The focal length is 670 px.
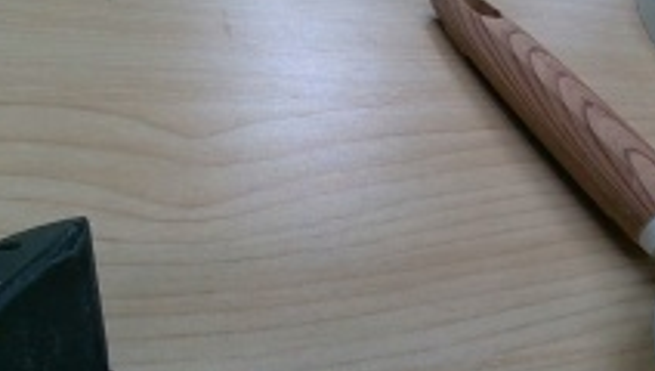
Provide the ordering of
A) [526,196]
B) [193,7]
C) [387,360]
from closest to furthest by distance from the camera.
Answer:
[387,360] → [526,196] → [193,7]

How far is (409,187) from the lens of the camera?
174mm

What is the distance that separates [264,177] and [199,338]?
49 millimetres

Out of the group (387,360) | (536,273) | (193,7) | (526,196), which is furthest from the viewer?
(193,7)

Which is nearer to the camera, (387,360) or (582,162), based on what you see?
(387,360)

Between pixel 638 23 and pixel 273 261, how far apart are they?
201mm

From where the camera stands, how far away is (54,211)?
149 millimetres

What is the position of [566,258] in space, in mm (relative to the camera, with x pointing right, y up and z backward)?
(61, -18, -165)

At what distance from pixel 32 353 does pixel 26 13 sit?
152mm

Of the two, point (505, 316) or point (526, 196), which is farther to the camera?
point (526, 196)

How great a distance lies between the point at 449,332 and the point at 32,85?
0.122m

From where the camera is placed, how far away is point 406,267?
154 mm

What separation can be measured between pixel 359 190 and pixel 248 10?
3.33 inches

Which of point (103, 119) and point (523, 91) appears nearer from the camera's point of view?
point (103, 119)

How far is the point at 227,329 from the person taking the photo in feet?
0.442

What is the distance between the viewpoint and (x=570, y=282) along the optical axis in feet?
0.523

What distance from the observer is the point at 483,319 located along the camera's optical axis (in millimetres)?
147

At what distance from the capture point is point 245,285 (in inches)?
5.64

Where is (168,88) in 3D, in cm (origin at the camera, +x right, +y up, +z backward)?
(-4.3, 2.6, -18.7)

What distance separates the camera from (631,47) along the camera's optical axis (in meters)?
0.253

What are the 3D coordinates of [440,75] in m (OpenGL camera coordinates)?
(0.036, 0.035, -0.215)

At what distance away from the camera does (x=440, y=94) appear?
0.679 ft

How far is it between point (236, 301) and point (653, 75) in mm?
182
